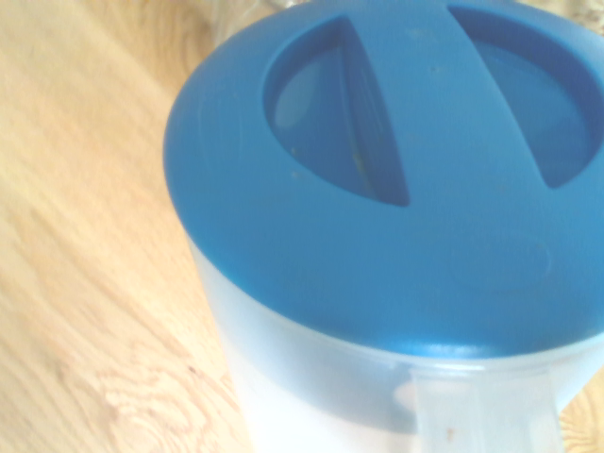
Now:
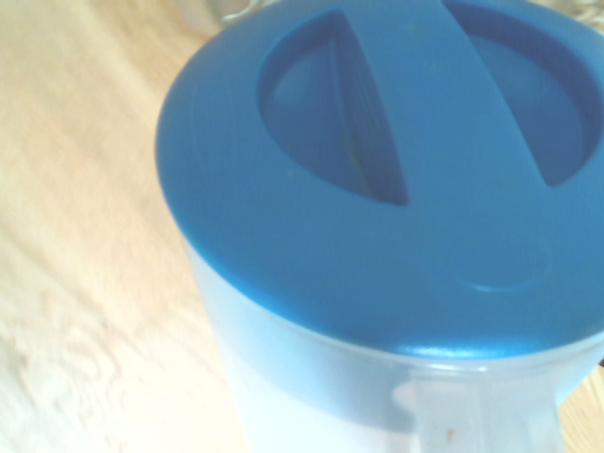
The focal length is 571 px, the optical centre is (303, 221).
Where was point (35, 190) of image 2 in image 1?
[119, 232]
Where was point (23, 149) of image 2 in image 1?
[107, 194]
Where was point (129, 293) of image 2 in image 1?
[213, 333]
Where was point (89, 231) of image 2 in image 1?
[170, 270]
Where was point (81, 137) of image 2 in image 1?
[158, 178]
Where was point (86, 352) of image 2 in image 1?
[175, 401]
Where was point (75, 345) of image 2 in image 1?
[164, 394]
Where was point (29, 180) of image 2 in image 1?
[114, 223]
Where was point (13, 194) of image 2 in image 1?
[100, 238]
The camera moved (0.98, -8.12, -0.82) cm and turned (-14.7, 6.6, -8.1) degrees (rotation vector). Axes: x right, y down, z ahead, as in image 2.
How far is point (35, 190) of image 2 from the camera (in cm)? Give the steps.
Same point in image 1: (119, 232)
Lens distortion: small
Without the rotation = (119, 232) rotated by (14.7, -6.6, 8.1) degrees = (46, 47)
Shift in y = 47 − 190 = -143 px
Pixels from centre = 47 − 221 = -174 px
Depth = (focal length × move down − pixels from centre × move ahead) ÷ shift = (571 × (-8.12) − (-174) × (-0.82)) ÷ (-143) = (-4636.52 − 142.68) ÷ (-143) = -4779.2 ÷ (-143) = 33.4 cm
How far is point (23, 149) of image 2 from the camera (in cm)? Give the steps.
Same point in image 1: (107, 194)
Lens distortion: small
Without the rotation = (107, 194) rotated by (14.7, -6.6, 8.1) degrees = (34, 1)
Shift in y = 1 − 149 = -148 px
Pixels from centre = 1 − 221 = -220 px
Depth = (focal length × move down − pixels from centre × move ahead) ÷ shift = (571 × (-8.12) − (-220) × (-0.82)) ÷ (-148) = (-4636.52 − 180.4) ÷ (-148) = -4816.92 ÷ (-148) = 32.5 cm
